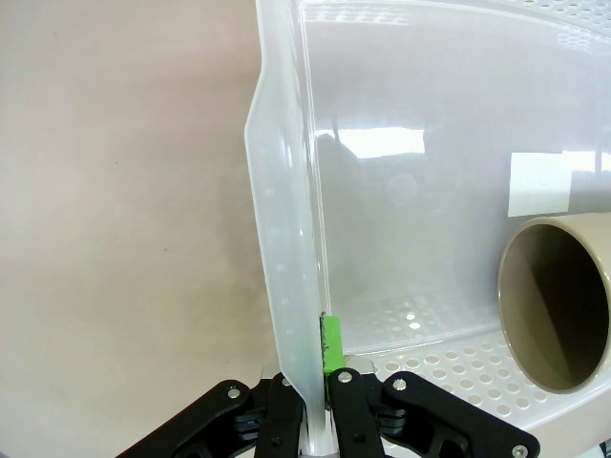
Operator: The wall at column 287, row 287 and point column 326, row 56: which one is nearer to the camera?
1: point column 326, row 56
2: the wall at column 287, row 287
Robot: 2: the wall at column 287, row 287
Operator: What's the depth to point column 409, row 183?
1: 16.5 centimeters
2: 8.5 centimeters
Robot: 1: 16.5 centimeters
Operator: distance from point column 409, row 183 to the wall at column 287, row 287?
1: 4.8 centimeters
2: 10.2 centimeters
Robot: 2: 10.2 centimeters
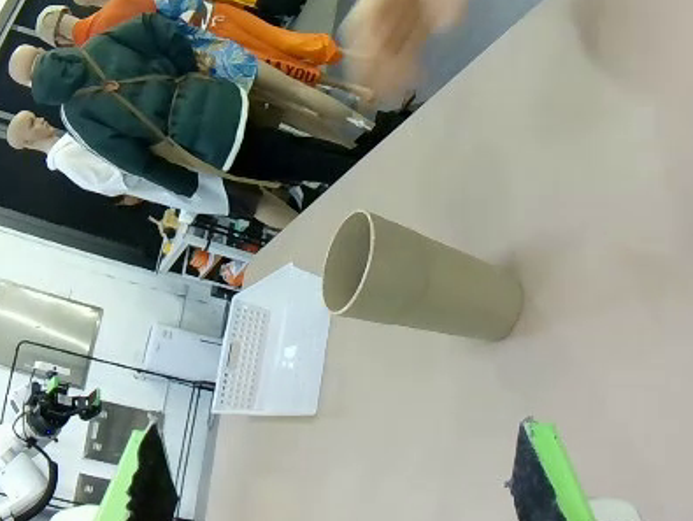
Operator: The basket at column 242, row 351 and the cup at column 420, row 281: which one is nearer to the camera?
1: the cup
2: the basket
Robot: 1: the cup
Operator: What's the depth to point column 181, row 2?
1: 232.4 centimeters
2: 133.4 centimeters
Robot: 1: 232.4 centimeters
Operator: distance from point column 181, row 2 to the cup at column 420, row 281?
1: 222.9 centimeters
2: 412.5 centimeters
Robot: 1: 222.9 centimeters
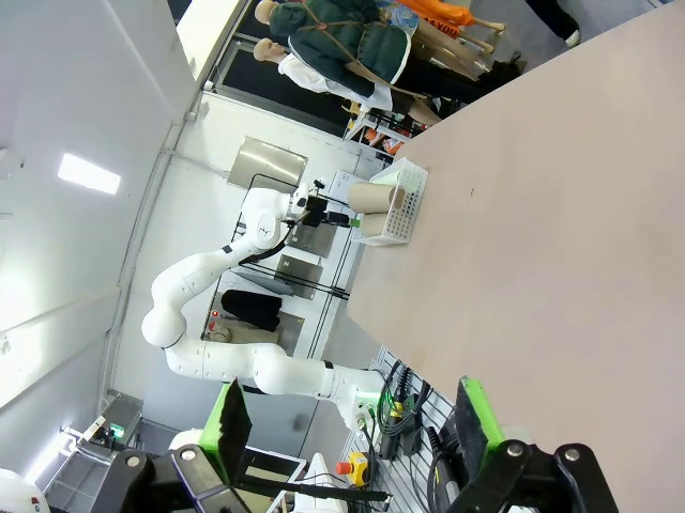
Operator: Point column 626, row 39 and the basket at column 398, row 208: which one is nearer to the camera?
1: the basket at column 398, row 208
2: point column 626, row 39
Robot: 2: point column 626, row 39
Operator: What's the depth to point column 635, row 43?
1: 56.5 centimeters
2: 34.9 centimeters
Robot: 2: 34.9 centimeters
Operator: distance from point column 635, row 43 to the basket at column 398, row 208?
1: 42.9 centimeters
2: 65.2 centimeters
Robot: 2: 65.2 centimeters
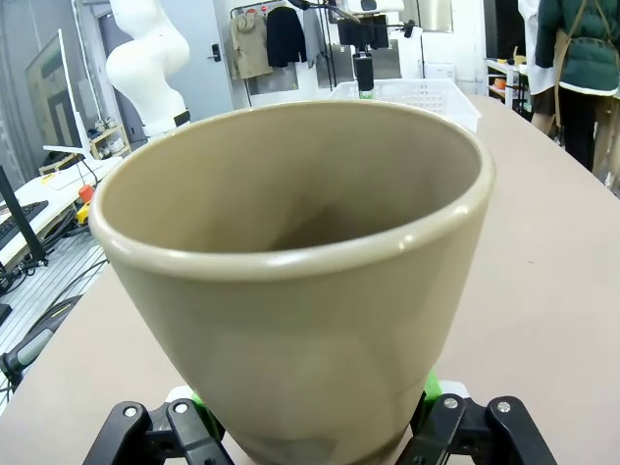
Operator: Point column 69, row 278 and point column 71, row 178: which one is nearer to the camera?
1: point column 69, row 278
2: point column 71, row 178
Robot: 1: point column 69, row 278
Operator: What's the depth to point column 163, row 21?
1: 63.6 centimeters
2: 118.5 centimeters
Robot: 1: 63.6 centimeters
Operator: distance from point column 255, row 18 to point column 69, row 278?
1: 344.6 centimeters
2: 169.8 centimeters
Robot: 1: 344.6 centimeters
